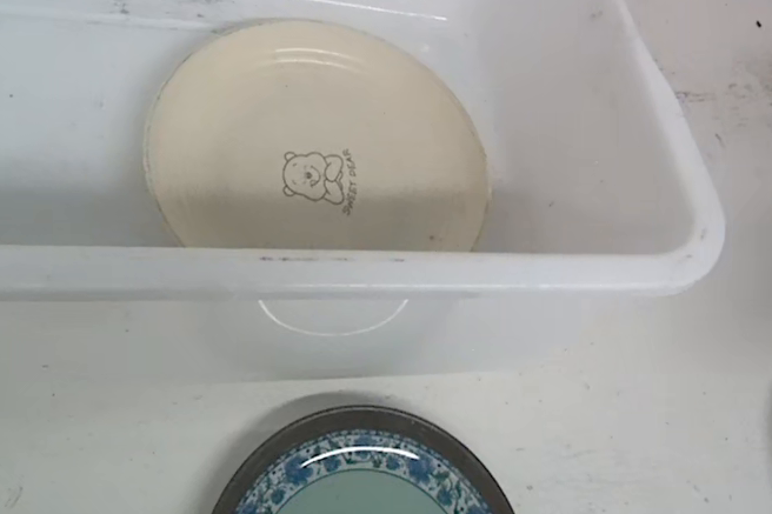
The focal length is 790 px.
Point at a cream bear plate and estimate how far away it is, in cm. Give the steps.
Location: (308, 134)
Opposite edges: (146, 133), (477, 137)
Size in the image = √((477 − 146)² + (137 − 133)²) = 331 px
Physical size ≈ 19.3 cm
Depth = focal length × physical size / size in the image = 790 × 19.3 / 331 = 46.1 cm
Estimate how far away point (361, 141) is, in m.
0.474
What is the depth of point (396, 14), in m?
0.563
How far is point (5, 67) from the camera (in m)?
0.458
